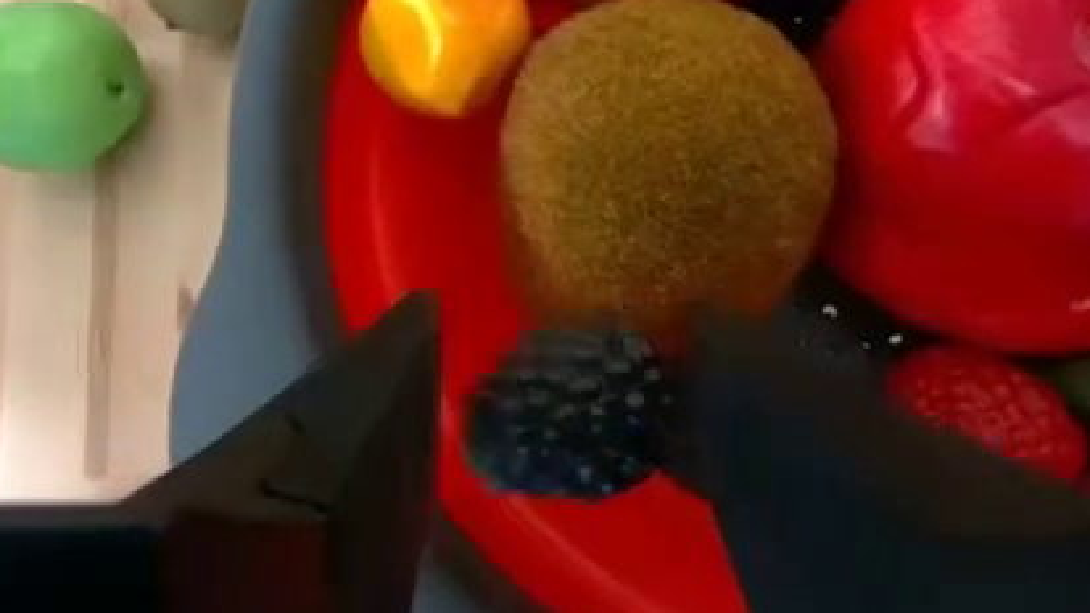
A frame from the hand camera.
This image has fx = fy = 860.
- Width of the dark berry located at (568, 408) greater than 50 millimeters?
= Nope
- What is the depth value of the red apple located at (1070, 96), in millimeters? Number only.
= 116
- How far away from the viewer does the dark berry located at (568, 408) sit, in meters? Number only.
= 0.100
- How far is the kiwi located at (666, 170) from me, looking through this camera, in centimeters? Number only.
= 12.4
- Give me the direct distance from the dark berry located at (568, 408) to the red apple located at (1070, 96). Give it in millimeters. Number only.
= 82
